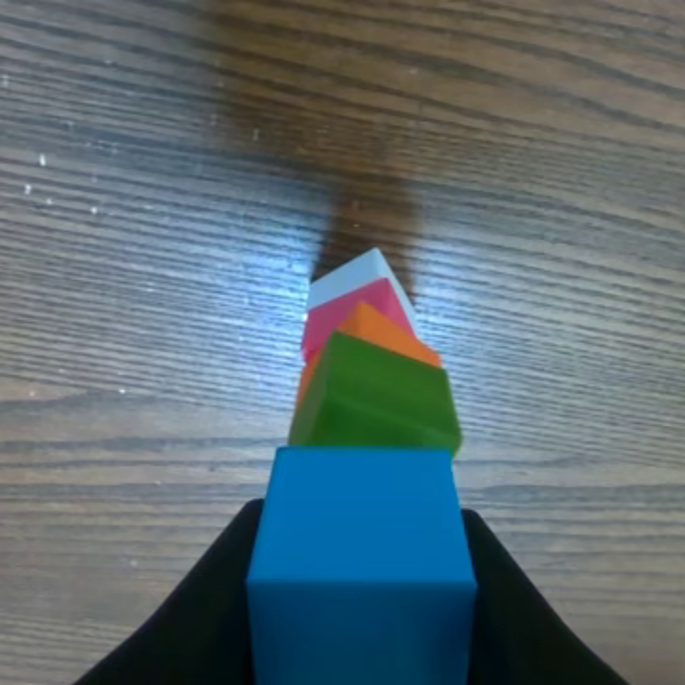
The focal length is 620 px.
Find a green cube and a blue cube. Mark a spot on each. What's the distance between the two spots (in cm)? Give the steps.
Green cube: pixel (375, 402), depth ~ 11.2 cm
Blue cube: pixel (358, 577), depth ~ 7.6 cm
Gap in the image plane ~ 1.9 cm
Depth gap = 11.2 - 7.6 = 3.6 cm
Distance = sqrt(gap in the image plane**2 + depth gap**2) = sqrt(1.9**2 + 3.6**2) = 4.1 cm
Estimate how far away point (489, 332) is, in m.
0.214
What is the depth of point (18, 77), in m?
0.178
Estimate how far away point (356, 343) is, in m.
0.128
